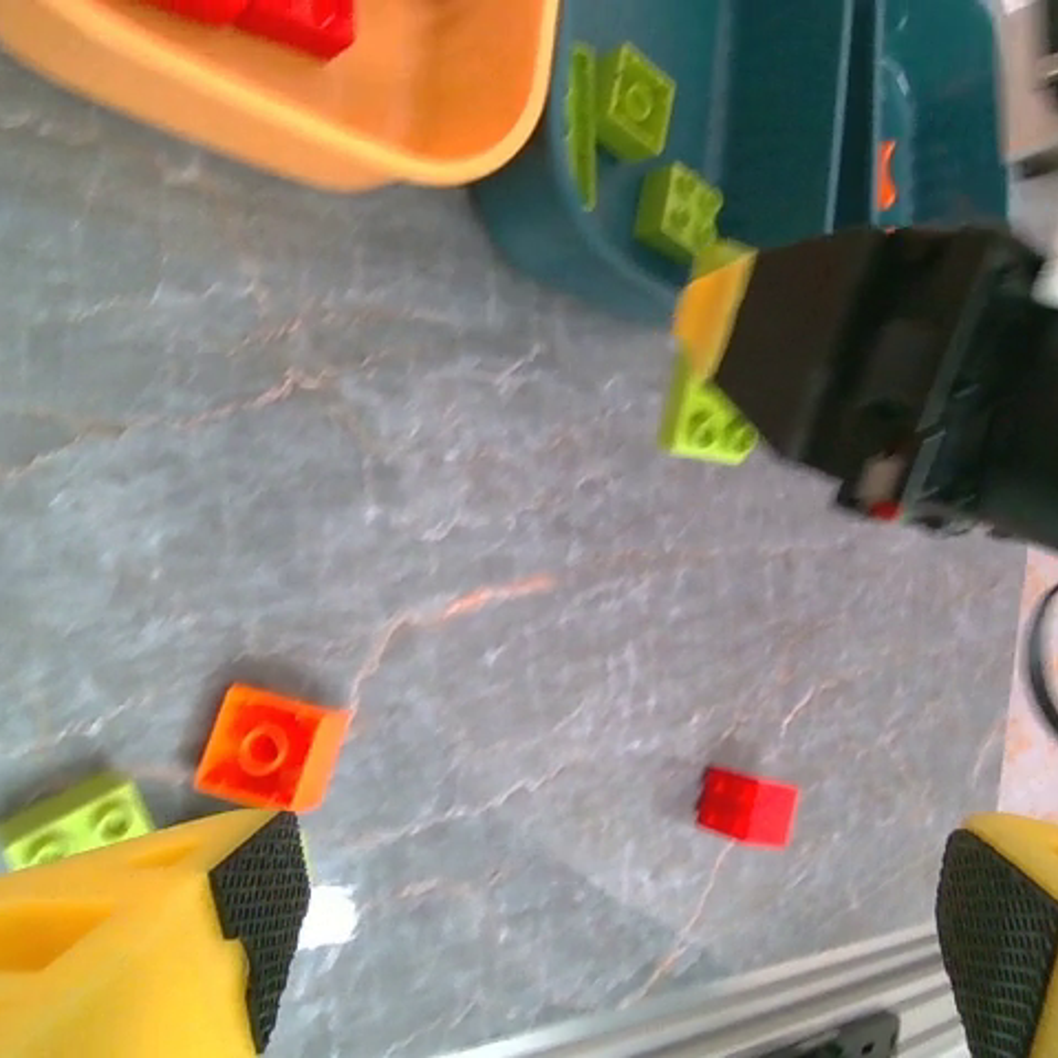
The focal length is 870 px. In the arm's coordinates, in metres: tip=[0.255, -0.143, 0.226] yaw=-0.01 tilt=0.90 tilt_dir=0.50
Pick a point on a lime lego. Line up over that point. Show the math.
Lime lego: pixel (71, 823)
Where the gripper would land: (64, 630)
Gap right in the image ≈ -0.006 m
Gap up in the image ≈ -0.049 m
Image right, in the arm's axes = (cos(yaw), sin(yaw)) = (cos(-0.01), sin(-0.01)) = (1.000, -0.010)
Image up, in the arm's axes = (-sin(yaw), cos(yaw)) = (0.010, 1.000)
Move = gap right × image right + gap up × image up = -0.006 × (1.000, -0.010) + (-0.049) × (0.010, 1.000) = (-0.006, -0.049) m
Target = tip + move = (0.255, -0.143) + (-0.006, -0.049) = (0.249, -0.192) m
Distance to move = √((-0.006)² + (-0.049)²) = 0.049 m
Lined up already (within 0.02 m)? 0.049 ≥ 0.02, so no
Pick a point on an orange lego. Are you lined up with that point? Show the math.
Orange lego: pixel (272, 748)
Where the gripper would land: (64, 630)
Gap right in the image ≈ 0.048 m
Gap up in the image ≈ -0.041 m
Image right, in the arm's axes = (cos(yaw), sin(yaw)) = (cos(-0.01), sin(-0.01)) = (1.000, -0.010)
Image up, in the arm's axes = (-sin(yaw), cos(yaw)) = (0.010, 1.000)
Move = gap right × image right + gap up × image up = 0.048 × (1.000, -0.010) + (-0.041) × (0.010, 1.000) = (0.048, -0.041) m
Target = tip + move = (0.255, -0.143) + (0.048, -0.041) = (0.303, -0.184) m
Distance to move = √(0.048² + (-0.041)²) = 0.063 m
Lined up (within 0.02 m)? 0.063 ≥ 0.02, so no
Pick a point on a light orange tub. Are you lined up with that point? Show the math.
Light orange tub: pixel (426, 122)
Where the gripper would land: (64, 630)
Gap right in the image ≈ 0.112 m
Gap up in the image ≈ 0.165 m
Image right, in the arm's axes = (cos(yaw), sin(yaw)) = (cos(-0.01), sin(-0.01)) = (1.000, -0.010)
Image up, in the arm's axes = (-sin(yaw), cos(yaw)) = (0.010, 1.000)
Move = gap right × image right + gap up × image up = 0.112 × (1.000, -0.010) + 0.165 × (0.010, 1.000) = (0.114, 0.164) m
Target = tip + move = (0.255, -0.143) + (0.114, 0.164) = (0.369, 0.021) m
Distance to move = √(0.114² + 0.164²) = 0.200 m
Lined up (within 0.02 m)? 0.200 ≥ 0.02, so no
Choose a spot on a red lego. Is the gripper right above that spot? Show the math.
Red lego: pixel (748, 805)
Where the gripper would land: (64, 630)
Gap right in the image ≈ 0.279 m
Gap up in the image ≈ -0.121 m
Image right, in the arm's axes = (cos(yaw), sin(yaw)) = (cos(-0.01), sin(-0.01)) = (1.000, -0.010)
Image up, in the arm's axes = (-sin(yaw), cos(yaw)) = (0.010, 1.000)
Move = gap right × image right + gap up × image up = 0.279 × (1.000, -0.010) + (-0.121) × (0.010, 1.000) = (0.278, -0.124) m
Target = tip + move = (0.255, -0.143) + (0.278, -0.124) = (0.533, -0.267) m
Distance to move = √(0.278² + (-0.124)²) = 0.304 m
Lined up (within 0.02 m)? 0.304 ≥ 0.02, so no
